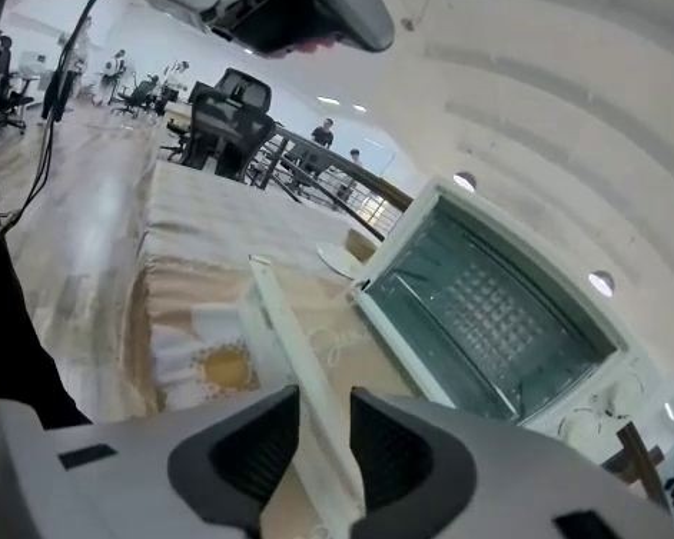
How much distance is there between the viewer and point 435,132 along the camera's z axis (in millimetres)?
4446

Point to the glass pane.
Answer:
[349, 345]

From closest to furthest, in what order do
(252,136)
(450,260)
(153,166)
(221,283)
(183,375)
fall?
1. (183,375)
2. (221,283)
3. (450,260)
4. (153,166)
5. (252,136)

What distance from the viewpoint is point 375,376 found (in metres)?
0.28

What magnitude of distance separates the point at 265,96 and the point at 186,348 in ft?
4.47

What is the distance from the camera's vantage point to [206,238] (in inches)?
12.55

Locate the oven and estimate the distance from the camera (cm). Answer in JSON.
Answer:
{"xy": [500, 308], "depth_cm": 28.2}

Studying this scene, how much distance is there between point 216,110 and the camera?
0.96 m

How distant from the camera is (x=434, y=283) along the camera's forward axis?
34.5cm

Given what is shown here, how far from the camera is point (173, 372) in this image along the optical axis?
0.485 ft

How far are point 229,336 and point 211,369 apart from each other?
0.146 feet

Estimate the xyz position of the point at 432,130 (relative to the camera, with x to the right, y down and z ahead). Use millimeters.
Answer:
(2252, -3273, 4414)

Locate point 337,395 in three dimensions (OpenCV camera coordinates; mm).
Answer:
(1, 140, 218)

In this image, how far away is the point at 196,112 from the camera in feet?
3.09

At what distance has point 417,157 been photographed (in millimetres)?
4971

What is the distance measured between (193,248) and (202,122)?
4.028ft

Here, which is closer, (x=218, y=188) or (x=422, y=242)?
(x=422, y=242)

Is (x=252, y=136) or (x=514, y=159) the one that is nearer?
(x=252, y=136)

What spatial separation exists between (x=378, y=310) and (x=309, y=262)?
17.3cm

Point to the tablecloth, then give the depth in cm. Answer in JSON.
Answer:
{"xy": [179, 280], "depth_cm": 22.6}
